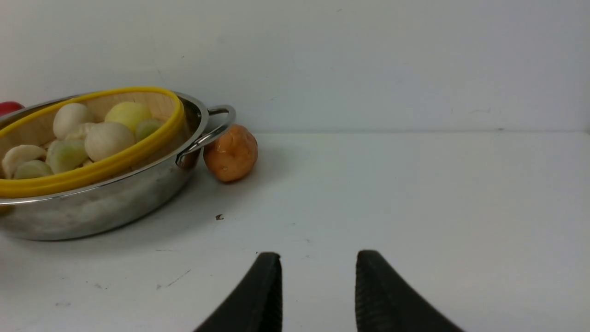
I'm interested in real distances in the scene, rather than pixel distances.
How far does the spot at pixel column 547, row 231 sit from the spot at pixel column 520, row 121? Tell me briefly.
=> About 20.1 cm.
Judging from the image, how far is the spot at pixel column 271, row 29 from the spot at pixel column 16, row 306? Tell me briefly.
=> Approximately 37.6 cm.
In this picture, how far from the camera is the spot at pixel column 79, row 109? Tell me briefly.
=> 48.9 cm from the camera.
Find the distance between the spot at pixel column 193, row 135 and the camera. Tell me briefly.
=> 41.4 cm, roughly.
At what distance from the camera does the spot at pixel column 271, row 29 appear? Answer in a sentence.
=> Its depth is about 49.8 cm.
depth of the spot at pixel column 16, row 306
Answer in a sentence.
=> I'd say 33.9 cm.
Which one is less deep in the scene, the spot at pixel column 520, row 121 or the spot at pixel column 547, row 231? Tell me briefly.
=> Closer: the spot at pixel column 547, row 231
